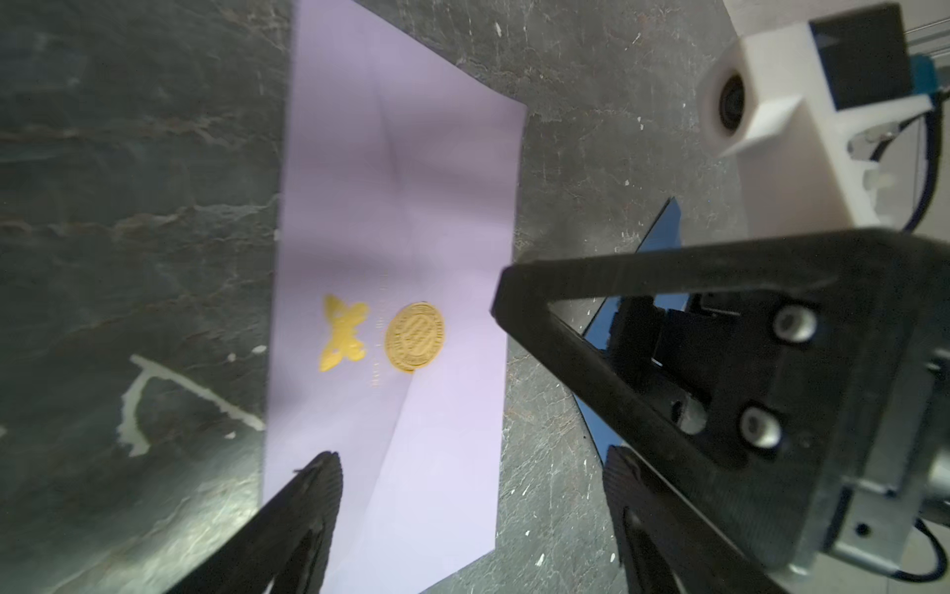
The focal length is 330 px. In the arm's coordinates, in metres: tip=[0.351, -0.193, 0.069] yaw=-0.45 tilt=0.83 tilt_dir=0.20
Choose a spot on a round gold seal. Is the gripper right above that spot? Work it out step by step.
Round gold seal: pixel (417, 326)
Where the gripper would land: (387, 416)
Gap right in the picture: about 0.013 m
Gap up in the picture: about 0.033 m
Picture right, in the arm's axes = (cos(yaw), sin(yaw)) = (cos(-0.45), sin(-0.45)) = (0.900, -0.435)
Picture up, in the arm's axes = (-sin(yaw), cos(yaw)) = (0.435, 0.900)
Move = gap right * picture right + gap up * picture up = 0.013 * (0.900, -0.435) + 0.033 * (0.435, 0.900) = (0.026, 0.024) m
Goal = tip + move = (0.351, -0.193) + (0.026, 0.024) = (0.377, -0.169) m
Distance to move = sqrt(0.026^2 + 0.024^2) = 0.035 m
Lined up (within 0.02 m)? 0.035 >= 0.02, so no
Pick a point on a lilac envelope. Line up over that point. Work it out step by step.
Lilac envelope: pixel (403, 151)
Where the gripper would land: (387, 416)
Gap right in the picture: about 0.005 m
Gap up in the picture: about 0.100 m
Picture right, in the arm's axes = (cos(yaw), sin(yaw)) = (cos(-0.45), sin(-0.45)) = (0.900, -0.435)
Picture up, in the arm's axes = (-sin(yaw), cos(yaw)) = (0.435, 0.900)
Move = gap right * picture right + gap up * picture up = 0.005 * (0.900, -0.435) + 0.100 * (0.435, 0.900) = (0.048, 0.088) m
Goal = tip + move = (0.351, -0.193) + (0.048, 0.088) = (0.399, -0.105) m
Distance to move = sqrt(0.048^2 + 0.088^2) = 0.100 m
Lined up before moving (within 0.02 m)? 0.100 >= 0.02, so no
